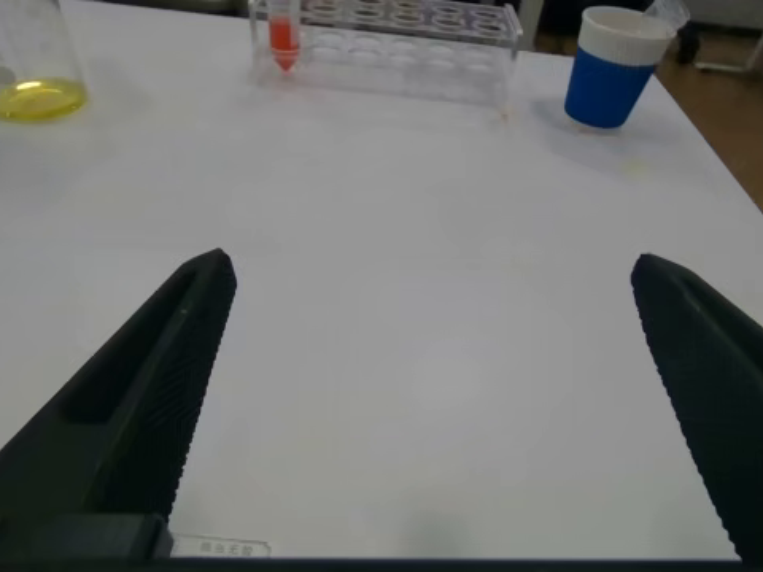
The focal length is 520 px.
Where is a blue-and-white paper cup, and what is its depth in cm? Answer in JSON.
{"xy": [627, 38], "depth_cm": 41.2}
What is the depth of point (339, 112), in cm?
46.7
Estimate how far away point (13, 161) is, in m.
0.370
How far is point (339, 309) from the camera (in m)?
0.297
